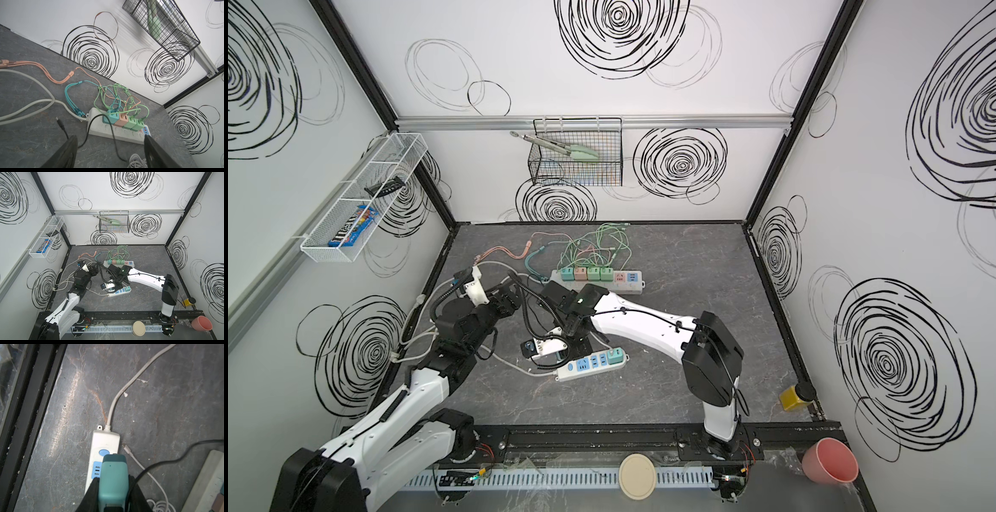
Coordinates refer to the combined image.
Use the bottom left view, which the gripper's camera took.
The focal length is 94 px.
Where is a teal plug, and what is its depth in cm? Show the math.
Pixel: (113, 471)
Opposite edges: (98, 481), (129, 484)
Size in the image = sqrt((129 - 98)^2 + (484 - 481)^2) = 31 px
True size ≈ 2.5 cm
Depth = focal length * true size / size in the image = 94 * 2.5 / 31 = 7.6 cm
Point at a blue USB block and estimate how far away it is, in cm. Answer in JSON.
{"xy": [96, 470], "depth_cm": 18.0}
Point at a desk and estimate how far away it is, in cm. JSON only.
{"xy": [170, 402], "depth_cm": 21.1}
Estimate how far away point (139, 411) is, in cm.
20.5
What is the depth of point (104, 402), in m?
0.20
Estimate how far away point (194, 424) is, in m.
0.22
